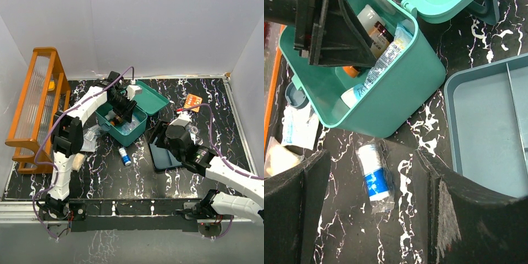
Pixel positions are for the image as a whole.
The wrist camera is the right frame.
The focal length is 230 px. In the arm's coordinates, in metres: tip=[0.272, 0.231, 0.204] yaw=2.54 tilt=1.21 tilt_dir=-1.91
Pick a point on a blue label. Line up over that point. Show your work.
Blue label: pixel (378, 186)
Going straight down, the gripper lands at: (452, 169)
Error right in the picture ≈ -0.103 m
Error up in the picture ≈ -0.022 m
Picture right, in the arm's axes = (cos(yaw), sin(yaw)) = (cos(2.54), sin(2.54)) = (-0.824, 0.566)
Picture up, in the arm's axes = (-sin(yaw), cos(yaw)) = (-0.566, -0.824)
Move = error right × picture right + error up × picture up = -0.103 × (-0.824, 0.566) + (-0.022) × (-0.566, -0.824) = (0.097, -0.040) m
New position = tip + move = (0.272, 0.231) + (0.097, -0.040) = (0.369, 0.191) m
Distance to move = √(0.097² + (-0.040)²) = 0.105 m
Lined up already (within 0.02 m)? 0.105 ≥ 0.02, so no
